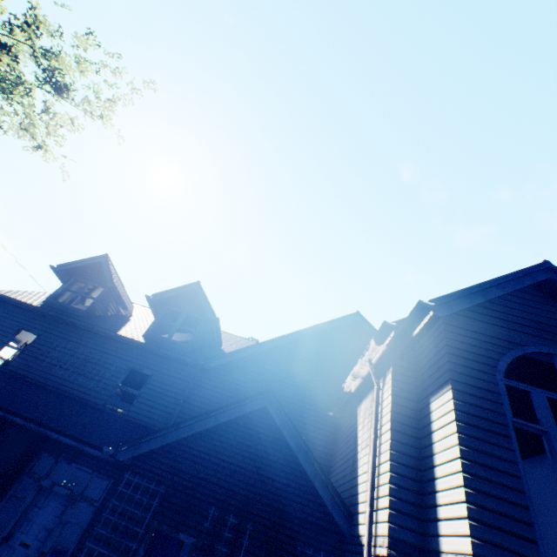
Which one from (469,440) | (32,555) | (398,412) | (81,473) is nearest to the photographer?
(469,440)

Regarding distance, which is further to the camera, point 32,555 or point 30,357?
point 30,357

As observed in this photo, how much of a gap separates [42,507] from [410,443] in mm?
9973

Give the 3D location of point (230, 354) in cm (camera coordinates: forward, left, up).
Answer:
(1066, 185, -292)

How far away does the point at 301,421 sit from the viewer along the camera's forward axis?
31.9 feet

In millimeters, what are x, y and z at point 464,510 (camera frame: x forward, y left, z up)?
(3492, -2330, -2908)

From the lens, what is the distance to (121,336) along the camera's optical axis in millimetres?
10859

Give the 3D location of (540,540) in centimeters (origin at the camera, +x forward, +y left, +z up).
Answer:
(332, -311, -312)

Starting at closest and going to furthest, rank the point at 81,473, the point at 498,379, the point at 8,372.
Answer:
the point at 498,379, the point at 8,372, the point at 81,473

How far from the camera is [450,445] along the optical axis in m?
4.12

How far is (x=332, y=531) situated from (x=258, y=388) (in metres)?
4.98

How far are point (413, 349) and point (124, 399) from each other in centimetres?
1926

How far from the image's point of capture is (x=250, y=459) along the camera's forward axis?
6.73 m

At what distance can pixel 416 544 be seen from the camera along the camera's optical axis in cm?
407

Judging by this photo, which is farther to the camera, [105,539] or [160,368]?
[160,368]

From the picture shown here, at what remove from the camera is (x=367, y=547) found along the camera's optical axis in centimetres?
440

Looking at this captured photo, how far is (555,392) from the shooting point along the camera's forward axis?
563 centimetres

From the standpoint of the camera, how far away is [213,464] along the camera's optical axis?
660cm

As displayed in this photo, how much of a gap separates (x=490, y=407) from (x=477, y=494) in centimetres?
133

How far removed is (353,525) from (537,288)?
6.40m

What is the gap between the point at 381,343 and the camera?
245 inches

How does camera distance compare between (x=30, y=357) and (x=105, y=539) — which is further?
(x=30, y=357)

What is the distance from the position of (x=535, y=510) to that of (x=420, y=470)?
5703mm
